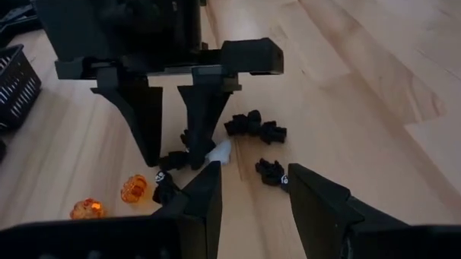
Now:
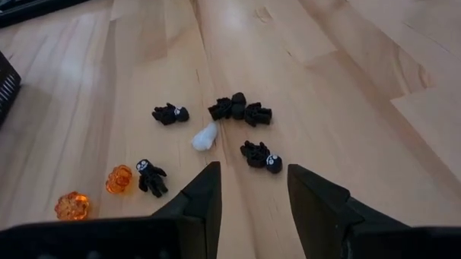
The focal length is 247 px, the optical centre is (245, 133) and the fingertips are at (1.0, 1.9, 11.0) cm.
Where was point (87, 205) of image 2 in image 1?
[101, 212]
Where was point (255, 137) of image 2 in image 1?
[270, 155]
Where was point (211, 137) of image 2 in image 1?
[226, 152]
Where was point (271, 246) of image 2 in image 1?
out of view
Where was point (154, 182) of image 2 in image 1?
[166, 197]
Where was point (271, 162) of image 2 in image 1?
[286, 181]
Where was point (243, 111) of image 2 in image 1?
[259, 128]
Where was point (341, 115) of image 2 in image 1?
[354, 137]
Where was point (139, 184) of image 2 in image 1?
[154, 195]
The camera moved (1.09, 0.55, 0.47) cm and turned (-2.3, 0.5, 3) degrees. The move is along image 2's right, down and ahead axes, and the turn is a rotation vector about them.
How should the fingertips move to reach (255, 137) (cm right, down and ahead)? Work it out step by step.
Match in image 1: (270, 155)
Lens distortion: small, but the point shifts too little to triangulate reliably
Depth ≈ 20.3 cm
Right of the camera = (x - centre x) × depth / focal length = (255 - 245) × 20.3 / 247 = 0.8 cm
Down from the camera = (y - centre y) × depth / focal length = (137 - 133) × 20.3 / 247 = 0.3 cm
From the fingertips = (right, down, depth) - fingertips = (0.8, 0.3, 20.3) - (1.0, 1.9, 11.0) = (-0.2, -1.6, 9.3) cm
If I closed now, would that point be between the fingertips? no
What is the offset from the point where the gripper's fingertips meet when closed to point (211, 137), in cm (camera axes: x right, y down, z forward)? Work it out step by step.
Match in image 1: (226, 152)
Lens distortion: small, but the point shifts too little to triangulate reliably
Depth ≈ 20.3 cm
Right of the camera = (x - centre x) × depth / focal length = (211 - 245) × 20.3 / 247 = -2.8 cm
Down from the camera = (y - centre y) × depth / focal length = (137 - 133) × 20.3 / 247 = 0.3 cm
From the fingertips = (right, down, depth) - fingertips = (-2.8, 0.3, 20.3) - (1.0, 1.9, 11.0) = (-3.8, -1.6, 9.3) cm
If I closed now, would that point be between the fingertips? no
